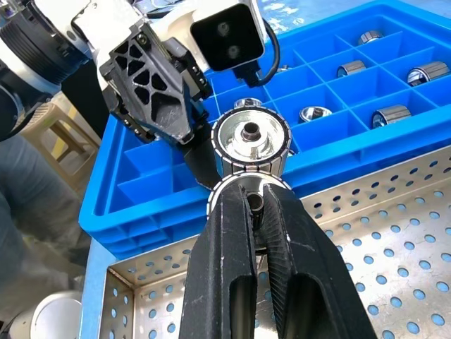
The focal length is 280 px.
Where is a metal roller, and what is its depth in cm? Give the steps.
Pixel: (251, 137)
Opposite edges: (212, 142), (290, 141)
Size in pixels = sqrt((290 - 212)^2 + (142 - 141)^2) = 78 px
Real size: about 3.0 cm
Distance = focal length * real size / size in pixels = 280 * 3.0 / 78 = 10.8 cm
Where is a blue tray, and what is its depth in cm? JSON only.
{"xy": [156, 206], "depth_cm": 19.9}
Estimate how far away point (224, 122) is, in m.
0.112
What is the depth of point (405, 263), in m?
0.182
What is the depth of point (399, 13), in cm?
31.8
